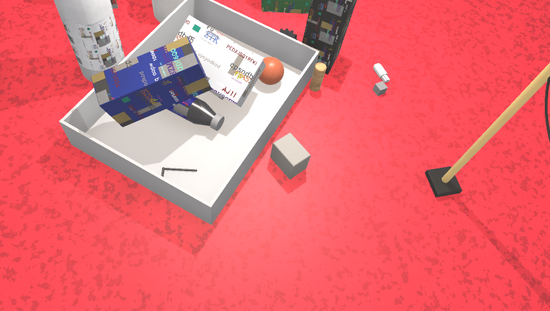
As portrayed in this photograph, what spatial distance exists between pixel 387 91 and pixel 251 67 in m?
0.32

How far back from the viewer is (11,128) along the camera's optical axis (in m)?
0.81

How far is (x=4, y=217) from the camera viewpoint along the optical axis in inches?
28.70

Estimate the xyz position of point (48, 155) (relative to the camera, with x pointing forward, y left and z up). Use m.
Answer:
(0.794, 0.405, 0.001)

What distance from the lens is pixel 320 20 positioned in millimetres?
856

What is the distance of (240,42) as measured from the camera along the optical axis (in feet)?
3.21

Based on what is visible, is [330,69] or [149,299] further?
[330,69]

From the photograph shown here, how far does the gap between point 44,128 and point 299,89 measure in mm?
487

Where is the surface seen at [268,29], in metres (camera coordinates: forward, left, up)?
(0.912, 0.014, 0.259)

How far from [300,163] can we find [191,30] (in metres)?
0.32

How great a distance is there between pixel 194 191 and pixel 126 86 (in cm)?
21.2

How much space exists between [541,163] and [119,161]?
0.82 metres

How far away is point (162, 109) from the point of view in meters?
0.79

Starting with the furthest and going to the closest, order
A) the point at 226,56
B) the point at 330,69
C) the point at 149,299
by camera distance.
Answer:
the point at 330,69 → the point at 226,56 → the point at 149,299

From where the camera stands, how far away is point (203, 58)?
813 millimetres

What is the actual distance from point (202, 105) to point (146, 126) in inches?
4.54

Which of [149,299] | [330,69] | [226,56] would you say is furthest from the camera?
[330,69]

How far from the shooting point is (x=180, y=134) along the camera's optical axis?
0.84 meters

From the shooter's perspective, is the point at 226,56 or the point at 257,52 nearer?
the point at 226,56

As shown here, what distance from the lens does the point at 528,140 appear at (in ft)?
3.06

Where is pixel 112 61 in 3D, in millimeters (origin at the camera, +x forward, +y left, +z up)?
(850, 311, 179)

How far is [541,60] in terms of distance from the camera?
106.3 cm
